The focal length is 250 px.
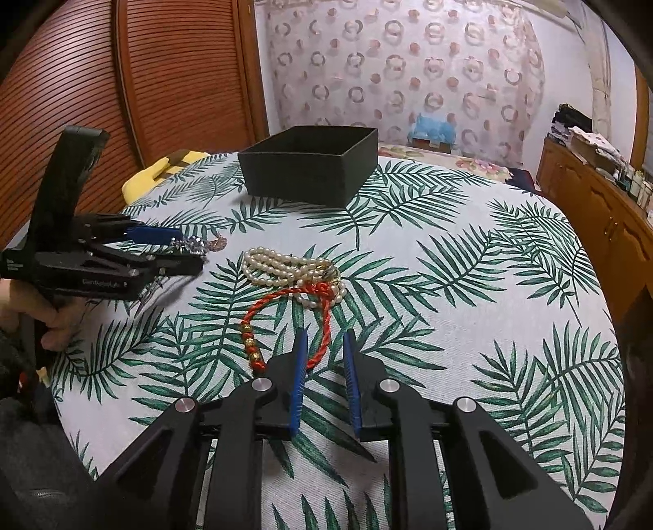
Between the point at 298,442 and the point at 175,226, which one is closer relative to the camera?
the point at 298,442

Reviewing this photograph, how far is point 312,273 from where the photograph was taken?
173 millimetres

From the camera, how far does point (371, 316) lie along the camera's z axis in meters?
0.152

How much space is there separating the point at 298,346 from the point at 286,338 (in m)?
0.044

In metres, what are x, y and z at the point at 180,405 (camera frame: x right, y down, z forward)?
(-0.045, 0.040, 0.060)

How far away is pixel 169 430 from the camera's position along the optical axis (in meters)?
0.051

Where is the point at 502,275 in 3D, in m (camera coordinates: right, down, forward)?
(0.141, 0.000, 0.164)

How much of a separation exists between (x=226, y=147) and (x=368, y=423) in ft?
4.490

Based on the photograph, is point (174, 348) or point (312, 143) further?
point (312, 143)

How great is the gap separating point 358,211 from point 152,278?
0.190 m

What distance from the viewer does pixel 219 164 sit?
0.404m

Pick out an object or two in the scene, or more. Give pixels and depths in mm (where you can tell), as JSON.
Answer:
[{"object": "round table", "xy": [469, 285], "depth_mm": 162}, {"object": "red bracelet", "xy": [285, 322]}, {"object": "pearls", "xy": [285, 269], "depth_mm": 184}]

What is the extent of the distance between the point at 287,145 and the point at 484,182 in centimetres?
27.9

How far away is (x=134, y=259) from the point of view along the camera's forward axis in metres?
0.133

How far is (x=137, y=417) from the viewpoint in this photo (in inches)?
4.12

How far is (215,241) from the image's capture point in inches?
8.81

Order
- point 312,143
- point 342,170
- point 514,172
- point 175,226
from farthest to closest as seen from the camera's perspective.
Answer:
point 514,172
point 312,143
point 175,226
point 342,170

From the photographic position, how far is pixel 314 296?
0.542 ft
